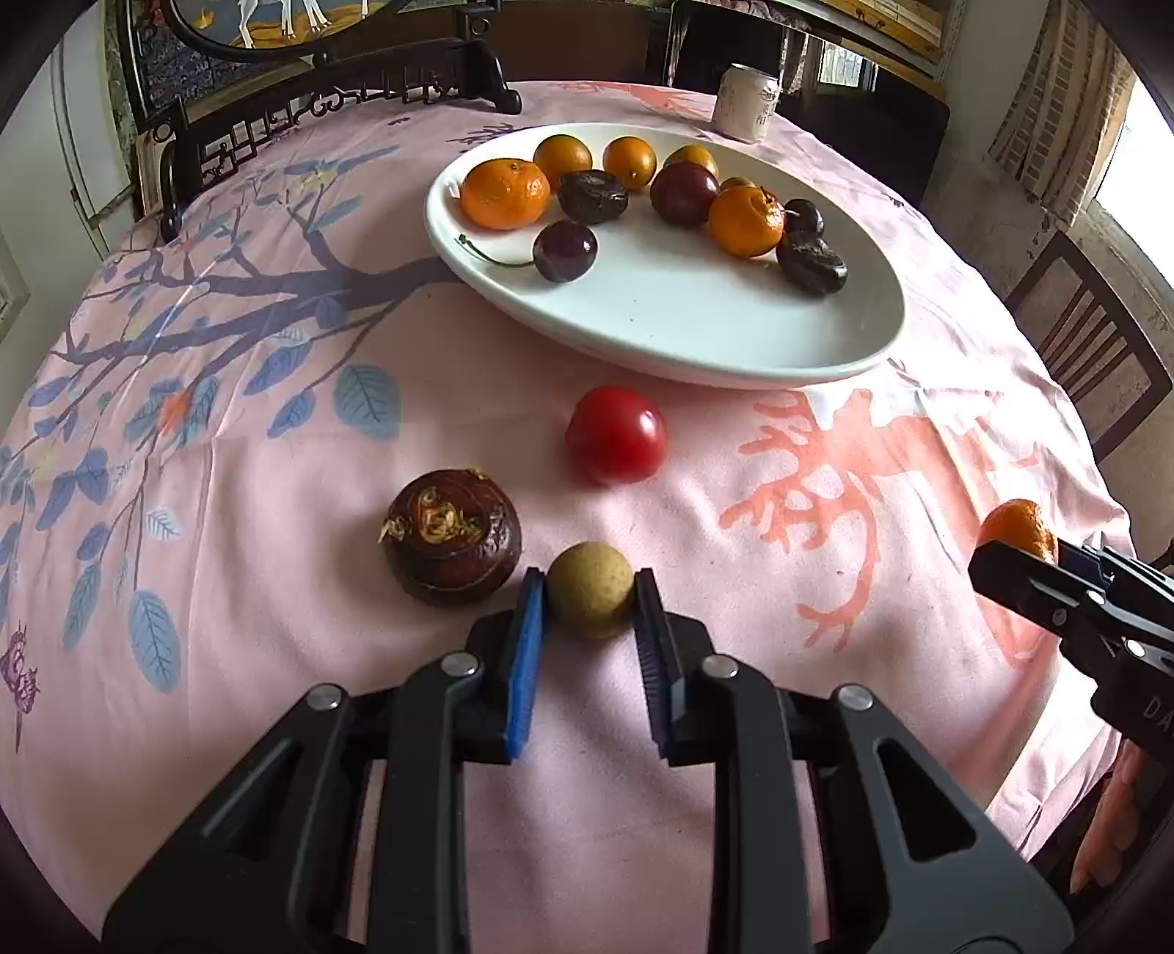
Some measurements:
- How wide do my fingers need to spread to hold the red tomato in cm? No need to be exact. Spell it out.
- three centimetres
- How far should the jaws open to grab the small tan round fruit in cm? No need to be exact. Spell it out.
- two centimetres
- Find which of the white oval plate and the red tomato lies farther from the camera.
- the white oval plate
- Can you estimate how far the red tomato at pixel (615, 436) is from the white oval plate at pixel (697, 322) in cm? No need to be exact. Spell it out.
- nine centimetres
